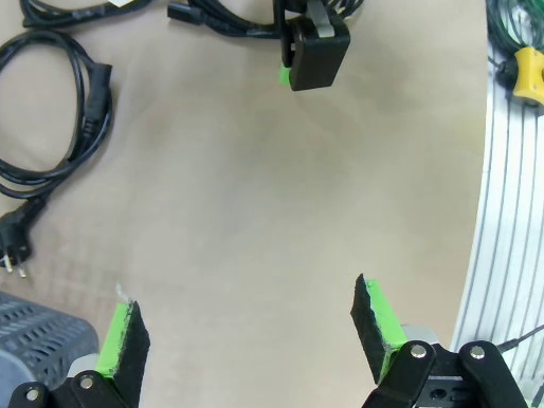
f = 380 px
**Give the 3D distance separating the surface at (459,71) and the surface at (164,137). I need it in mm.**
280 mm

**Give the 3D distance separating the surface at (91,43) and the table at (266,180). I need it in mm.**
201 mm

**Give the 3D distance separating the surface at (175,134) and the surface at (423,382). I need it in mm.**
267 mm

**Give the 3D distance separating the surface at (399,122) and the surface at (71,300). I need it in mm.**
322 mm

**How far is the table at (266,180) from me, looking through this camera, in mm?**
306 mm

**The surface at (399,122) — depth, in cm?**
31.7 cm

